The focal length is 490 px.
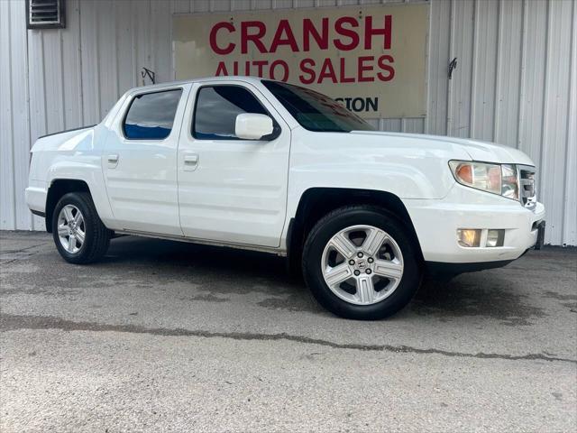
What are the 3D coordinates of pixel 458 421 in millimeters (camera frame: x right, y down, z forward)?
(851, 1027, 2461)

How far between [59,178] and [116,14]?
3.90 meters

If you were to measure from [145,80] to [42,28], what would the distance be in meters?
2.00

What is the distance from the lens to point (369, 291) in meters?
3.81

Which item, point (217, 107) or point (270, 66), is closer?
point (217, 107)

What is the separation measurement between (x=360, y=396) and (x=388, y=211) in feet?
4.94

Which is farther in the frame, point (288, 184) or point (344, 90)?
point (344, 90)

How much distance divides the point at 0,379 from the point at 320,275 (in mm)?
2237

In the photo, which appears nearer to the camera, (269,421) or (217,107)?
(269,421)

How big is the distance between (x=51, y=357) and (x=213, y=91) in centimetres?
264

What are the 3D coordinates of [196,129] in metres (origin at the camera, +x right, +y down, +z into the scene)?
(-0.86, -0.81, 4.55)

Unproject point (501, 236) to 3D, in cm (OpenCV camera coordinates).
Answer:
(152, 14, 350)

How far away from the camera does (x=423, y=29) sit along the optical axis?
721 centimetres

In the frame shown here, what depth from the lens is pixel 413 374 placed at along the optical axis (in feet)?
9.75

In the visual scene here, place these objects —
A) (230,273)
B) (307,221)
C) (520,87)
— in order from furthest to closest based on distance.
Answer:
(520,87) → (230,273) → (307,221)

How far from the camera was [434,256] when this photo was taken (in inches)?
141

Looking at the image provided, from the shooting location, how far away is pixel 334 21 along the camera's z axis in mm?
7406

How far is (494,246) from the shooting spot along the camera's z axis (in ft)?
11.5

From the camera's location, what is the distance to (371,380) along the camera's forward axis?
290 cm

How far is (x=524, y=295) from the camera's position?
463 centimetres

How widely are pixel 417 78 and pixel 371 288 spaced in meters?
4.52

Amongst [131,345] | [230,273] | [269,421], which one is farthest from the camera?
[230,273]

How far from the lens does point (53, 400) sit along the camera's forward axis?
269 centimetres
